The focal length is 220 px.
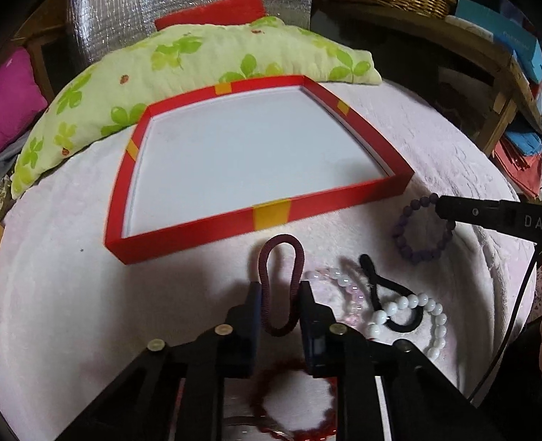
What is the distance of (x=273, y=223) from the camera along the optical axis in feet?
0.536

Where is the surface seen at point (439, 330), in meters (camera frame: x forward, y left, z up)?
(0.115, -0.130, -0.083)

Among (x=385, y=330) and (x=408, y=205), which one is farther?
(x=408, y=205)

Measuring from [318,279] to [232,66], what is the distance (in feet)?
1.186

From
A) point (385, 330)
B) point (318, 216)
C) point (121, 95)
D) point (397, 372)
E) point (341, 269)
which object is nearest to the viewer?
point (397, 372)

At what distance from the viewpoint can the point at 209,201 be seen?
18.4 centimetres

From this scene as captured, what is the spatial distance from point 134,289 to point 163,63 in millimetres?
365

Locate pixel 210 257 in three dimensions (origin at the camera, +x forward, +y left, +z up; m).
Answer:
(0.158, 0.045, -0.027)

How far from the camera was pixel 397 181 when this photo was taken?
0.171m

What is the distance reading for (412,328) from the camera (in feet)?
0.389

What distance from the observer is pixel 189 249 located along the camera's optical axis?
0.532 ft

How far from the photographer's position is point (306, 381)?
10.8 cm

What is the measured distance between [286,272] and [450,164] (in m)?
0.301

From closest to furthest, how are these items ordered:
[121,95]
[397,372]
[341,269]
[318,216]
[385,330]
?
[397,372], [385,330], [341,269], [318,216], [121,95]

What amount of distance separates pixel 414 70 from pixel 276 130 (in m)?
0.819

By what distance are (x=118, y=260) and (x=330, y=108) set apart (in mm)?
314

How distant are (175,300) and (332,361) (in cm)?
11.9

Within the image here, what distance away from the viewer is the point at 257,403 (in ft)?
0.328

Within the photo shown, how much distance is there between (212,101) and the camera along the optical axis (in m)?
0.305

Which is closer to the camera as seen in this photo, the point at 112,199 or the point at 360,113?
the point at 112,199

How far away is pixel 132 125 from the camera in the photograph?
1.001 feet

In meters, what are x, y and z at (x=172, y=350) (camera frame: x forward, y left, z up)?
(0.063, 0.036, -0.046)

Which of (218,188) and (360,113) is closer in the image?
(218,188)
